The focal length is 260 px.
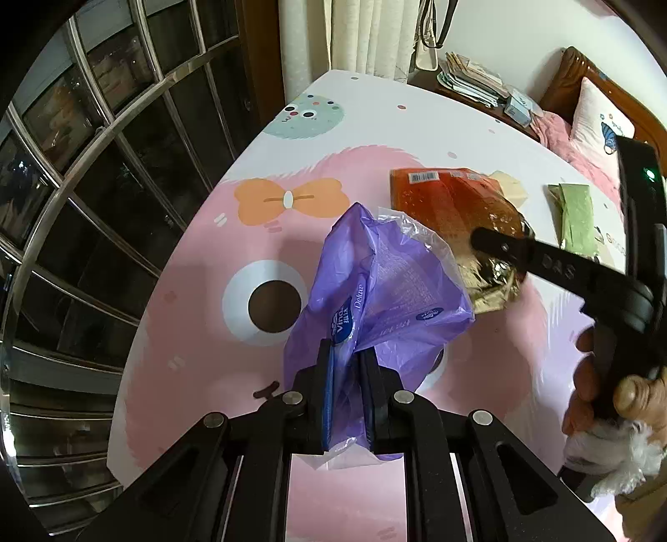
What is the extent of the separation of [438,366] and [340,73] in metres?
0.495

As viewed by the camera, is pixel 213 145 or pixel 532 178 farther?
pixel 213 145

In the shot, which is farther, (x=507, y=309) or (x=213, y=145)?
(x=213, y=145)

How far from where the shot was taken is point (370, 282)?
4.62 inches

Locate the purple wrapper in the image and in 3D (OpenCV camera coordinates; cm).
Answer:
(383,288), at (1.9, 0.2, 12.0)

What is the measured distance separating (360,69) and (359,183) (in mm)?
436

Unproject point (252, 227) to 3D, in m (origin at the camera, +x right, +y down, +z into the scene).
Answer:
(-0.081, -0.051, 0.219)

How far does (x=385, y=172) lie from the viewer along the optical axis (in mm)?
251

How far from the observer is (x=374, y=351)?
0.104m

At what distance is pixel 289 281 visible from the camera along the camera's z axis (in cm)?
20.1

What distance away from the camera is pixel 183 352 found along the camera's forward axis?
6.88 inches

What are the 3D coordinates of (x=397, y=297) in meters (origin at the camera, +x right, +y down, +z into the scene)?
(0.025, 0.006, 0.117)

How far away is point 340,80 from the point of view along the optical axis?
344mm

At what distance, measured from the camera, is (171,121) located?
348 mm

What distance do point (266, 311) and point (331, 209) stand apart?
0.108 m

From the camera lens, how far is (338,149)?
263 millimetres

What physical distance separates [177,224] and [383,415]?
594 mm

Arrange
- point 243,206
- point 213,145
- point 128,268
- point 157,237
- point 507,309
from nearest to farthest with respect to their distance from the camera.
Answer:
point 507,309, point 243,206, point 128,268, point 157,237, point 213,145
